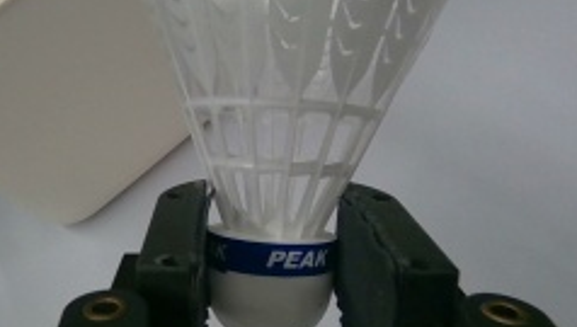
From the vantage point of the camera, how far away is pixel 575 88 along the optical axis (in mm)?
282

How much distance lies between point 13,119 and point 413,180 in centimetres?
19.8

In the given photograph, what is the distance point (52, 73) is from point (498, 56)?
0.763ft

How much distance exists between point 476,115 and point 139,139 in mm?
181

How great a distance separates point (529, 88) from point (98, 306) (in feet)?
0.899

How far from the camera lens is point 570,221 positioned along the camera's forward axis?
0.249 metres

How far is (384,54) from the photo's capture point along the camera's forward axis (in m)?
0.073

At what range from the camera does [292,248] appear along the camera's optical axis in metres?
0.082

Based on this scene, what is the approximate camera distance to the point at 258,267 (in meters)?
0.081

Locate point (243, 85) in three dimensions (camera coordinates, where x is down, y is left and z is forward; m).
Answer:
(-0.011, 0.006, 0.073)

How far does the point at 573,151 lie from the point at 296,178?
229 mm

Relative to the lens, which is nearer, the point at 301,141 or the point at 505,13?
the point at 301,141

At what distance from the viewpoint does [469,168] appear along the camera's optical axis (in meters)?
0.274

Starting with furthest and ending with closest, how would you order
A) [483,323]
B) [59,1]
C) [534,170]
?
[534,170] > [59,1] > [483,323]

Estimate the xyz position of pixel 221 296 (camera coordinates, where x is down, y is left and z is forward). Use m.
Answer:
(0.022, 0.011, 0.085)

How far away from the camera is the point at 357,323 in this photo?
0.275 feet

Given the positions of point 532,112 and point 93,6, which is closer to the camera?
point 93,6

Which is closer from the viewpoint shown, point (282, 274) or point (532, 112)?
point (282, 274)

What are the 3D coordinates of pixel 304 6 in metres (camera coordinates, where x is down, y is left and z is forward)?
(-0.020, -0.002, 0.068)

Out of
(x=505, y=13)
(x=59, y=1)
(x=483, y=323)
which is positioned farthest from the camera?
(x=505, y=13)

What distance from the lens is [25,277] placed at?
30.8 centimetres

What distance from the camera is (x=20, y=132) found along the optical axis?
240 mm

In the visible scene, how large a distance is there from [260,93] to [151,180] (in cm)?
26.2
